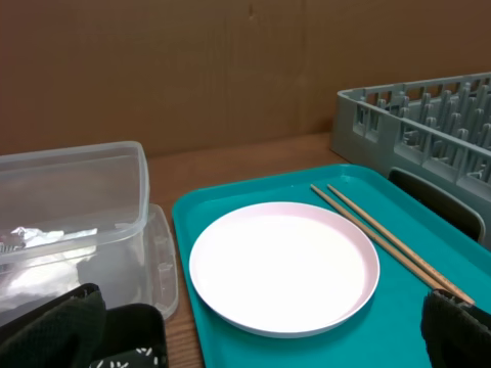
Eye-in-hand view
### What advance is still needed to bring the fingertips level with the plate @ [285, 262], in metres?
~0.207 m

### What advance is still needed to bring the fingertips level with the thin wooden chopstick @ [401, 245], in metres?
~0.229 m

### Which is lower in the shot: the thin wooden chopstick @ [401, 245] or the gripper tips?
the gripper tips

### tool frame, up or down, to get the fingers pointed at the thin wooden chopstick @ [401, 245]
down

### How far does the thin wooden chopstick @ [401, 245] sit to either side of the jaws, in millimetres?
151 mm right

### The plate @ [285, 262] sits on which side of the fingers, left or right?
right

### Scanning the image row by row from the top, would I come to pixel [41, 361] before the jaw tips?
no

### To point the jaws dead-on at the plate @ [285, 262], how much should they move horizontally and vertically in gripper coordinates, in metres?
0.022 m right and 0.154 m down

